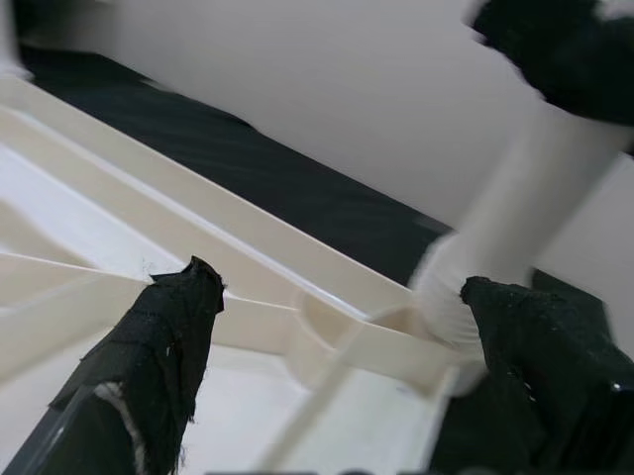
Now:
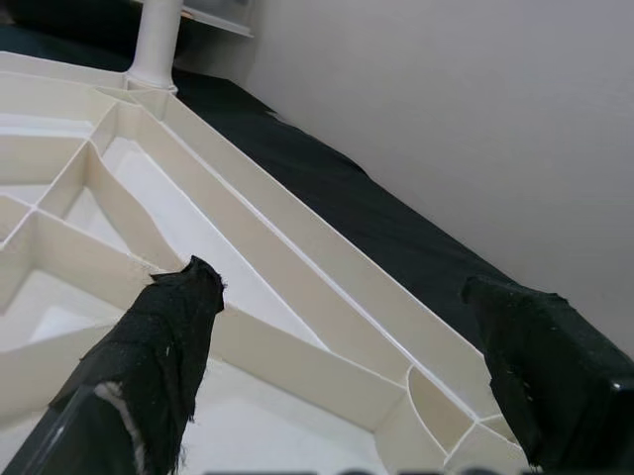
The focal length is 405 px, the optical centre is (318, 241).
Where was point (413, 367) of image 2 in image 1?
[290, 295]
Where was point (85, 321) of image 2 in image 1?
out of view
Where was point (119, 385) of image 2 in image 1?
on the gripper
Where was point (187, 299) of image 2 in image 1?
on the gripper
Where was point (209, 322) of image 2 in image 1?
on the gripper
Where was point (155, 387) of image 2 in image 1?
on the gripper
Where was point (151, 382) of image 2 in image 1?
on the gripper
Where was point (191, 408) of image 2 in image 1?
on the gripper
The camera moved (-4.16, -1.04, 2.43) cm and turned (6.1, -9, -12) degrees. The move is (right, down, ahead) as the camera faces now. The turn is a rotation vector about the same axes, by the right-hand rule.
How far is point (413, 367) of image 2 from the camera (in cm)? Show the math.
In image 1: (290, 295)
Lens distortion: small
Corrected for the turn = (290, 295) rotated by (-6.1, 9, 12) degrees = (338, 339)
Shift in x = 338 - 413 = -75 px
Pixels from centre = 338 - 318 = 20 px
Depth = (focal length * move right - pixels from centre * move ahead) / shift = (405 * (-4.16) - 20 * 2.43) / (-75) = (-1684.8 - 48.6) / (-75) = -1733.4 / (-75) = 23.1 cm
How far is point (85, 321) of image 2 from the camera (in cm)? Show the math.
In image 1: out of view, so can't triangulate
Depth ≈ 18.6 cm
